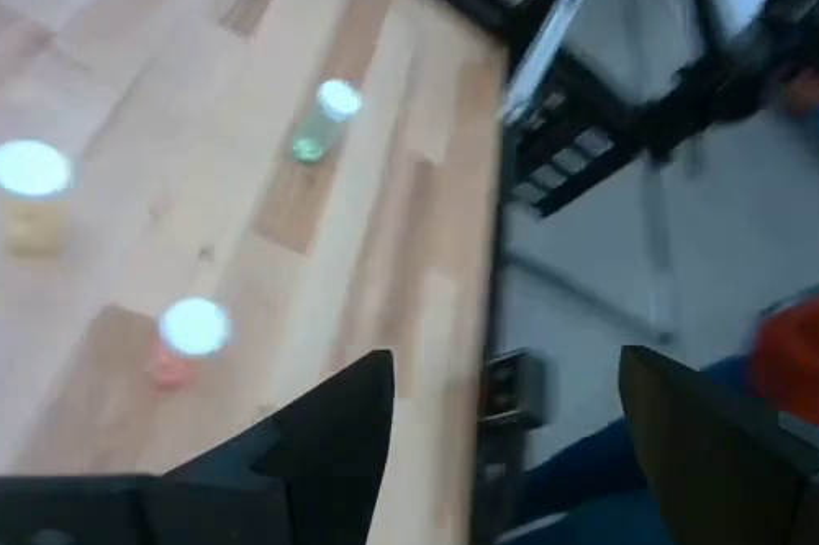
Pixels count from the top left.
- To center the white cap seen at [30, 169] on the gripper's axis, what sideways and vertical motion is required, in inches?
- left: 7.3 inches; up: 0.9 inches
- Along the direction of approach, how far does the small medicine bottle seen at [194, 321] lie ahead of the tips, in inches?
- 4.5 inches
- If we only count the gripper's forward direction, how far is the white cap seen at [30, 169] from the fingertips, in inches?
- 4.8 inches
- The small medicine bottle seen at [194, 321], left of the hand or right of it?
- left
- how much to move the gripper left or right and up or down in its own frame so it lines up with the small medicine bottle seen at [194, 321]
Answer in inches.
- left: 4.9 inches; down: 1.6 inches
